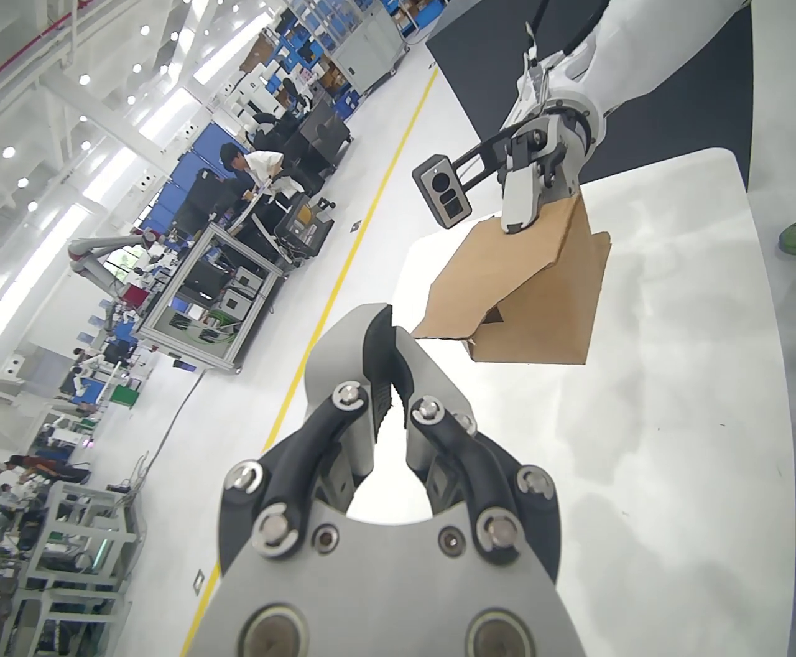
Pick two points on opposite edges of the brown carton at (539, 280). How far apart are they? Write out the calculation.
True size: about 10.5 cm
Opposite edges: (449, 261), (599, 293)
Apparent size = sqrt((599 - 449)^2 + (293 - 261)^2) = 153 px
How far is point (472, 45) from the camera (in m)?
0.788
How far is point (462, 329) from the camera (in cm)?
15.1
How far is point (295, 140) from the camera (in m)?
3.676
